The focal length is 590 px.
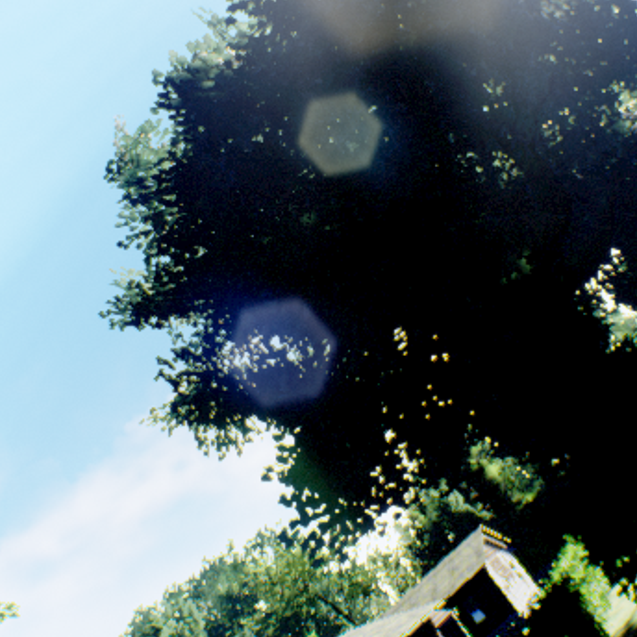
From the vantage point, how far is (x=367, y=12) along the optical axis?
18764mm

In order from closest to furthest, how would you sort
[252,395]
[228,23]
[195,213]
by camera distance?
1. [228,23]
2. [195,213]
3. [252,395]

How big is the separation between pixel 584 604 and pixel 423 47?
71.4 ft

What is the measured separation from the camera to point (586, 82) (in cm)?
2061

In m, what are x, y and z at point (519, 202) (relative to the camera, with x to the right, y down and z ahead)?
(9.03, -5.36, 26.29)

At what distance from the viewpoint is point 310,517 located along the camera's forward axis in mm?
26904

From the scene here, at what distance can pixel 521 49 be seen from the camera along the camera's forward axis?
21.2 m

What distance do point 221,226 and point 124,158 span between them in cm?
812

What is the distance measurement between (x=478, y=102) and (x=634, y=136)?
1192 centimetres

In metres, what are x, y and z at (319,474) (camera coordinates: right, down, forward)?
(0.00, 6.52, 27.13)

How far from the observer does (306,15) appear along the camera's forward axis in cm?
1449

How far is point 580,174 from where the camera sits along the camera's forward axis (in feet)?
87.0

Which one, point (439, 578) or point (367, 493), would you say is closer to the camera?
point (367, 493)

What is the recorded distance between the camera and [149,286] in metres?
31.3

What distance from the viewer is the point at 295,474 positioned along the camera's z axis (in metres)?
27.2

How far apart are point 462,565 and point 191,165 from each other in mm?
39189

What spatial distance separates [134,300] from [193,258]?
4128mm

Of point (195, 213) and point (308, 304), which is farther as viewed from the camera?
point (195, 213)

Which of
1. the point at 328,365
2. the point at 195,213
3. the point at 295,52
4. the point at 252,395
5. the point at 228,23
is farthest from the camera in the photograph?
the point at 252,395

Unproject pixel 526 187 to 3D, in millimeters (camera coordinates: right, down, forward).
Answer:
(10357, -6663, 28968)

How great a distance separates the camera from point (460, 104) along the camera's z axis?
21036 mm

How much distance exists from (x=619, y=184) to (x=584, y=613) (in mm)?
18096

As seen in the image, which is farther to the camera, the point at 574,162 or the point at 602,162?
the point at 602,162
